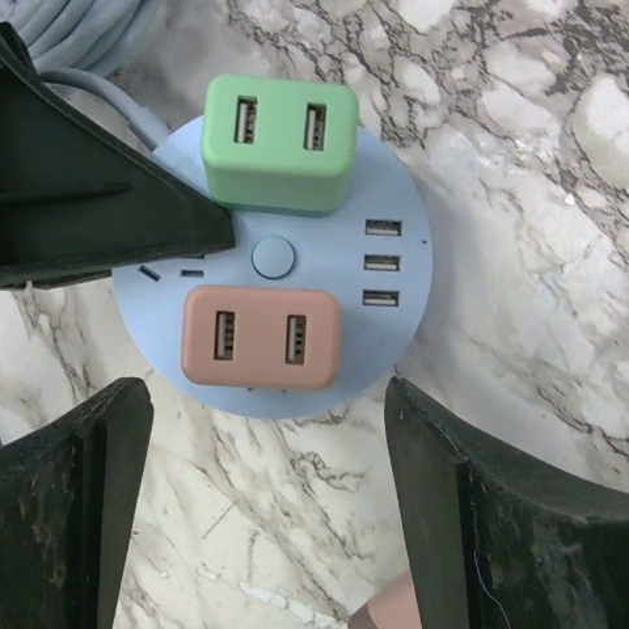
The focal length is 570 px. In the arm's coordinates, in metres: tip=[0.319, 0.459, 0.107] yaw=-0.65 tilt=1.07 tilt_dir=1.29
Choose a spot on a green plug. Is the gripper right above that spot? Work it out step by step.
Green plug: at (279, 134)
Where the gripper would land: (266, 389)
Error right in the picture ≈ 0.009 m
Error up in the picture ≈ 0.066 m
Picture right, in the arm's axes = (cos(yaw), sin(yaw)) = (cos(-0.65), sin(-0.65)) = (0.796, -0.605)
Picture up, in the arm's axes = (-sin(yaw), cos(yaw)) = (0.605, 0.796)
Move = error right · picture right + error up · picture up = 0.009 · (0.796, -0.605) + 0.066 · (0.605, 0.796) = (0.047, 0.047) m
Goal = tip + move = (0.319, 0.459) + (0.047, 0.047) = (0.366, 0.506) m
Length of the move = √(0.047² + 0.047²) = 0.066 m
Lined up (within 0.02 m)? 0.066 ≥ 0.02, so no
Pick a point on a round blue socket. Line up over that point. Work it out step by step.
Round blue socket: at (271, 258)
Where the gripper would land: (266, 389)
Error right in the picture ≈ -0.019 m
Error up in the picture ≈ 0.042 m
Picture right, in the arm's axes = (cos(yaw), sin(yaw)) = (cos(-0.65), sin(-0.65)) = (0.796, -0.605)
Picture up, in the arm's axes = (-sin(yaw), cos(yaw)) = (0.605, 0.796)
Move = error right · picture right + error up · picture up = -0.019 · (0.796, -0.605) + 0.042 · (0.605, 0.796) = (0.010, 0.045) m
Goal = tip + move = (0.319, 0.459) + (0.010, 0.045) = (0.329, 0.504) m
Length of the move = √(0.010² + 0.045²) = 0.046 m
Lined up already (within 0.02 m)? 0.046 ≥ 0.02, so no
